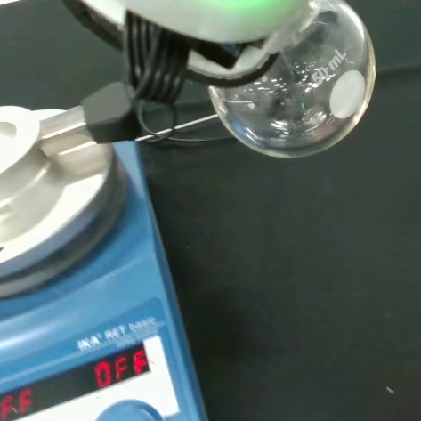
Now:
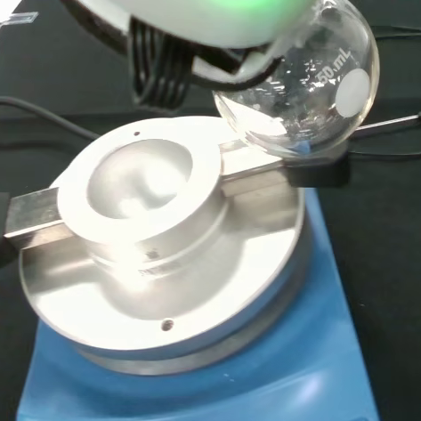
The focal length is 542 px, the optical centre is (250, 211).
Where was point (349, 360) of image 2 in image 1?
[148, 263]
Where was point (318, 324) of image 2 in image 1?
[129, 245]
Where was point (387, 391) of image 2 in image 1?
[201, 302]
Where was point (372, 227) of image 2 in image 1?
[198, 192]
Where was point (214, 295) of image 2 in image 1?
[38, 226]
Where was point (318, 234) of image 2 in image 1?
[136, 188]
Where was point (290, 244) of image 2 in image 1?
[99, 185]
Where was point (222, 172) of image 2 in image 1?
[40, 136]
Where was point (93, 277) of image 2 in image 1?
out of view
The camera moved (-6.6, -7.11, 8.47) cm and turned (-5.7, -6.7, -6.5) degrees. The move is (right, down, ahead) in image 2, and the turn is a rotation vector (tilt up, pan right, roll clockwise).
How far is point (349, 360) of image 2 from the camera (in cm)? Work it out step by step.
Same point in image 1: (148, 263)
Lens distortion: small
With the camera's turn undone = (148, 263) rotated by (5.7, 6.7, 6.5) degrees = (211, 201)
Shift in y = 201 - 360 = -159 px
Pixels from centre = 201 - 211 = -10 px
Depth = (focal length × move down - pixels from centre × move ahead) / shift = (542 × (-7.11) - (-10) × 8.47) / (-159) = (-3853.62 - (-84.7)) / (-159) = -3768.92 / (-159) = 23.7 cm
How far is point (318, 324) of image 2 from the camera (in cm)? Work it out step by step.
Same point in image 1: (129, 245)
Lens distortion: small
With the camera's turn undone = (129, 245) rotated by (5.7, 6.7, 6.5) degrees = (194, 181)
Shift in y = 181 - 324 = -143 px
Pixels from centre = 181 - 211 = -30 px
Depth = (focal length × move down - pixels from centre × move ahead) / shift = (542 × (-7.11) - (-30) × 8.47) / (-143) = (-3853.62 - (-254.1)) / (-143) = -3599.52 / (-143) = 25.2 cm
